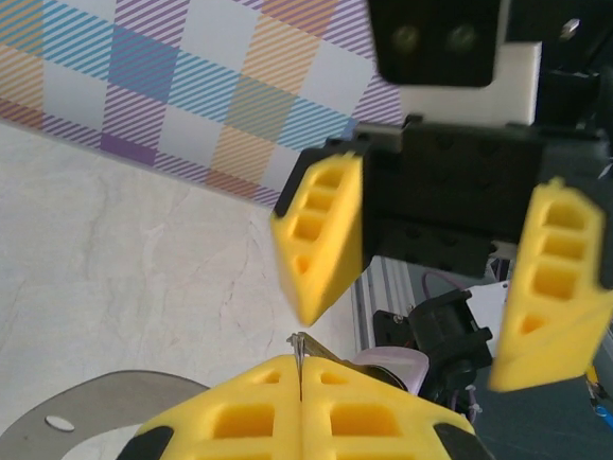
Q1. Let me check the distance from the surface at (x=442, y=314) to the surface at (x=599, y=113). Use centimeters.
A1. 27.7

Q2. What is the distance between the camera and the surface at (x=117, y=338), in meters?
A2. 0.425

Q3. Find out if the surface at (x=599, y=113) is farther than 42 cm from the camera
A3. No

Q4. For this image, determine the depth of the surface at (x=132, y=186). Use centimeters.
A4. 57.7

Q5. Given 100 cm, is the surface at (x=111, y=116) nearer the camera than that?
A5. Yes

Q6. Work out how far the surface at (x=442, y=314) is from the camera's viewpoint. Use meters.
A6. 0.447

